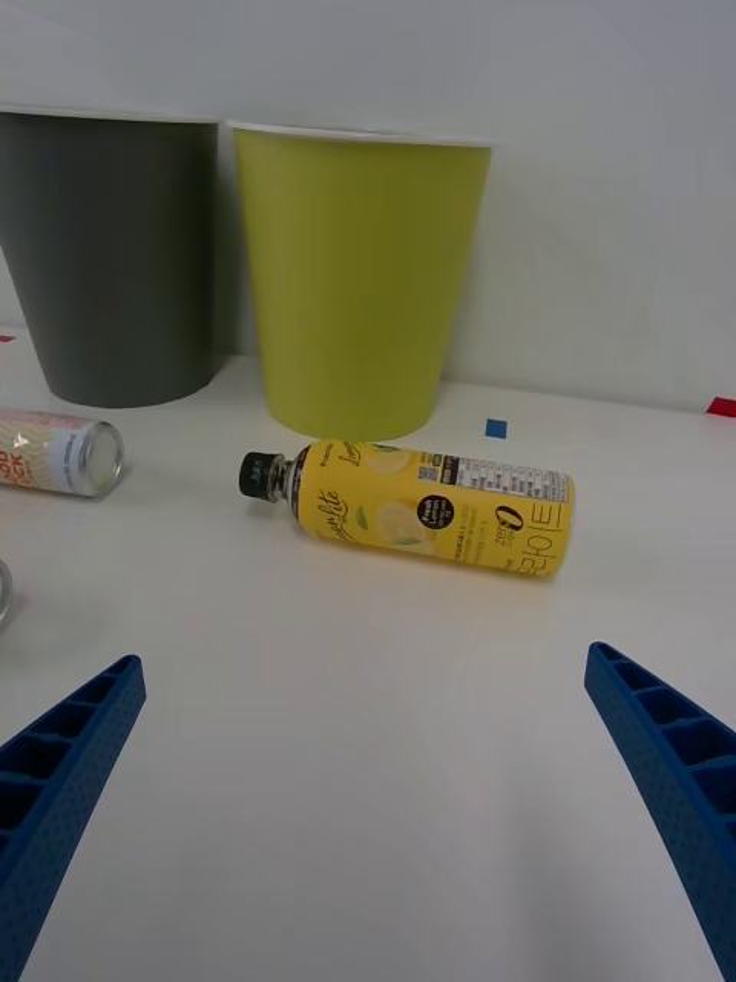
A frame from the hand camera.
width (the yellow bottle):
6 cm
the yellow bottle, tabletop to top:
6 cm
